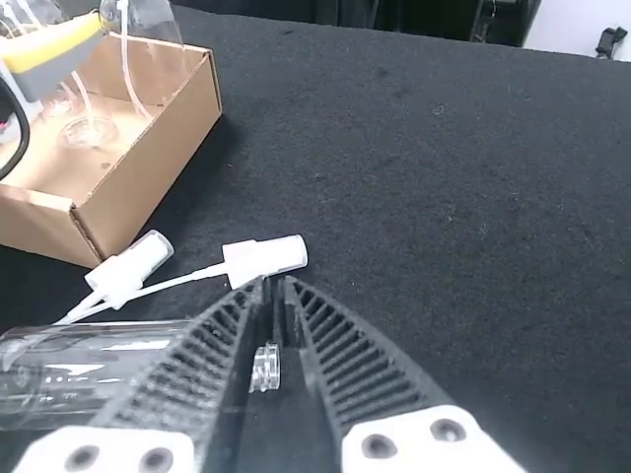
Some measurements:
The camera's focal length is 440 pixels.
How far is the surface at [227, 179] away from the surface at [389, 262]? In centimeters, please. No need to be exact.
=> I'd say 12 cm.
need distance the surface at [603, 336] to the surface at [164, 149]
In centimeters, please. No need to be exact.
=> Approximately 25 cm.
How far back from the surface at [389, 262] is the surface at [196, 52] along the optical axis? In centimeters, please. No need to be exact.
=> Estimated 4 cm.
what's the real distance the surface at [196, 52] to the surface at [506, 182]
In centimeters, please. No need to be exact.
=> Looks like 21 cm.
